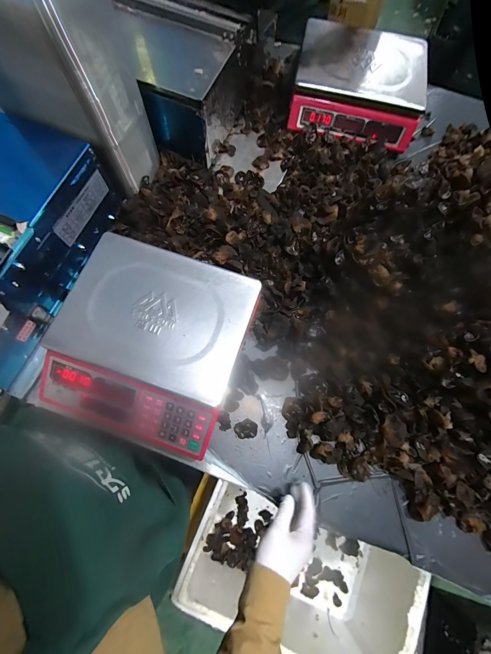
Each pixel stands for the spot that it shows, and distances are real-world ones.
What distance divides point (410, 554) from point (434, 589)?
1138 mm

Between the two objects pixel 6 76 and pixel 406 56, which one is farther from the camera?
pixel 406 56

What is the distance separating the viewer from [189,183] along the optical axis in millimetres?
616

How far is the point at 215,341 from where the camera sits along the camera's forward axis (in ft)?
1.454

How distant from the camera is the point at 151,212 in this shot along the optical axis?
22.56 inches

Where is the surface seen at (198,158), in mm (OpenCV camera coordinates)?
(-106, -376, 623)

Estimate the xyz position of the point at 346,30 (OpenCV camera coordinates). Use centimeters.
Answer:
(24.2, -70.8, 66.8)

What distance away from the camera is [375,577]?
832mm

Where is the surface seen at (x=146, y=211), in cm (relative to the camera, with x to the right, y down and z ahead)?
(-20.3, -23.6, 57.3)

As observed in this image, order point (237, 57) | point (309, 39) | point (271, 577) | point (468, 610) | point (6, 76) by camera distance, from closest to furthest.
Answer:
point (271, 577) → point (6, 76) → point (237, 57) → point (309, 39) → point (468, 610)

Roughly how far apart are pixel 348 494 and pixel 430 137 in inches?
34.78

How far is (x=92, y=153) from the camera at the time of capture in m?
0.486

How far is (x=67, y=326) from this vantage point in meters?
0.439

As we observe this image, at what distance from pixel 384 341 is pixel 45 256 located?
62.6 cm

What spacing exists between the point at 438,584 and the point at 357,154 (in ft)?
5.486

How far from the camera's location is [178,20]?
548 millimetres

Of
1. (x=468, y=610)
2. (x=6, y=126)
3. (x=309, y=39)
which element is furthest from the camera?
(x=468, y=610)

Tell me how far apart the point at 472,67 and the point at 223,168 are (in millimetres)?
1743

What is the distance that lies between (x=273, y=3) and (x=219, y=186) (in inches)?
18.20

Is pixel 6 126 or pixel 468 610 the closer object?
pixel 6 126

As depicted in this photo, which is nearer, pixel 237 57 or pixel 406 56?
pixel 237 57

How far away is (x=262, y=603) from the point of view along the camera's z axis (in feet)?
1.060

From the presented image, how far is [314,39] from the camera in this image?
65.5 centimetres
